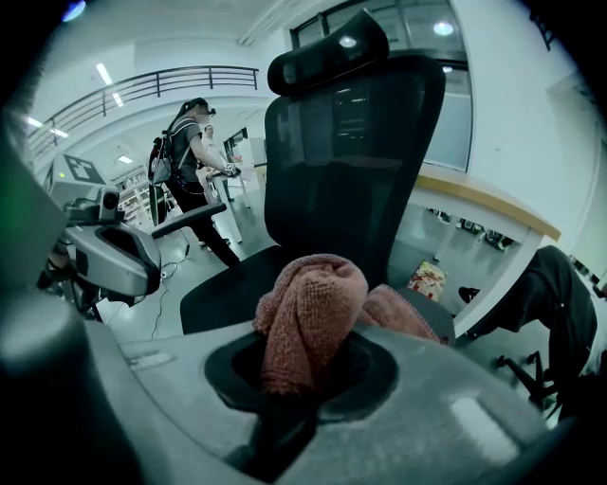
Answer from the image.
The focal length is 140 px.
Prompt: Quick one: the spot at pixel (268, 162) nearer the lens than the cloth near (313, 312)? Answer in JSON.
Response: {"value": false}

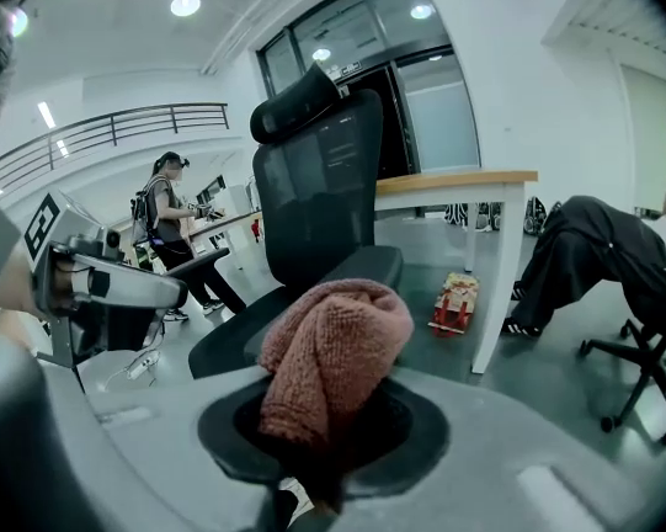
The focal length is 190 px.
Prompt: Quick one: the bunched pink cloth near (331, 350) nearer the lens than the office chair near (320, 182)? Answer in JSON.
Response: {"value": true}

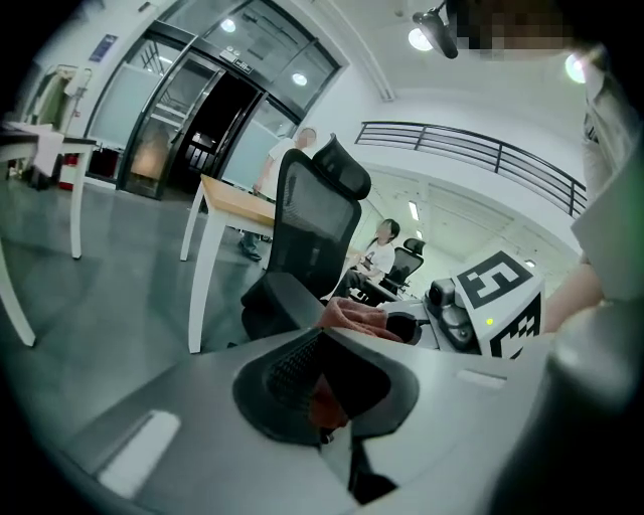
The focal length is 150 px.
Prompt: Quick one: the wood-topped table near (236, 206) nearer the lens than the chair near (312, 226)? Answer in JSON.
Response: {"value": true}

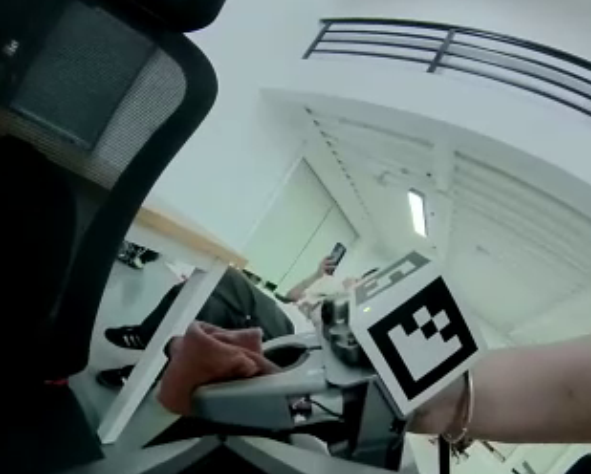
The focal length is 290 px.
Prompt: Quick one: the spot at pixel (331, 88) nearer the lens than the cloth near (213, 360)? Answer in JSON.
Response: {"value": false}

